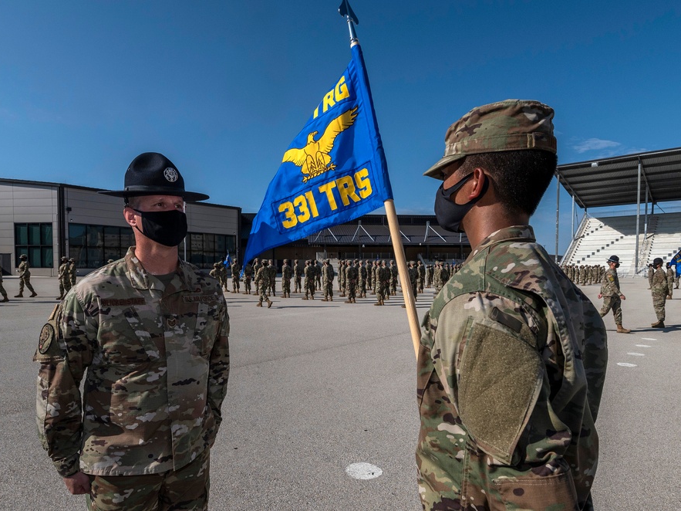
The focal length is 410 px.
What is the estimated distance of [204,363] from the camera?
2.04 metres

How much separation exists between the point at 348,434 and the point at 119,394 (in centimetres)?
251

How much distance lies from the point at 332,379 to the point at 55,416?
4.10m

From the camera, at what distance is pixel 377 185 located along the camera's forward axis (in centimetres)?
309

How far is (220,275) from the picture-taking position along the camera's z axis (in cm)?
1888

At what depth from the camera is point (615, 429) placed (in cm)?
402

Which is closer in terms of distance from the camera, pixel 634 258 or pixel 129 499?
pixel 129 499

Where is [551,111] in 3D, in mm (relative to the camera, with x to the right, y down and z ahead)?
(676, -460, 1313)

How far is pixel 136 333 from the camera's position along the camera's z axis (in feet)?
6.05

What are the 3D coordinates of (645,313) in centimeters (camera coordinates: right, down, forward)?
(985, 188, 1326)

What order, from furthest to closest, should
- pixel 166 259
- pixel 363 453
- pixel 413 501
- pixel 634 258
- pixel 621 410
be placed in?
pixel 634 258, pixel 621 410, pixel 363 453, pixel 413 501, pixel 166 259

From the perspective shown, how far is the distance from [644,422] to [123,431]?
4.82 metres

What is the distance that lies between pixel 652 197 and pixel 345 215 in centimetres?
6247

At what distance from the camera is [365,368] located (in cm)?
612

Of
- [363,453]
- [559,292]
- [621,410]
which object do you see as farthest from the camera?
[621,410]

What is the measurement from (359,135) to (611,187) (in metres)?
56.2

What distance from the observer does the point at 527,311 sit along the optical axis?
1038 millimetres

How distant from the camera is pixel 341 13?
304 cm

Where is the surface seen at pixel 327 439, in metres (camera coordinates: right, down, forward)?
(-0.12, 1.66, 3.70)

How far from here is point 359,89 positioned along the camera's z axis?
309 centimetres

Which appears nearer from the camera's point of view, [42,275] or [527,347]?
[527,347]

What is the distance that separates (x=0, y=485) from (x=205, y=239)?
137 ft

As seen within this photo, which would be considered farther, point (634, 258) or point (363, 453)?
point (634, 258)
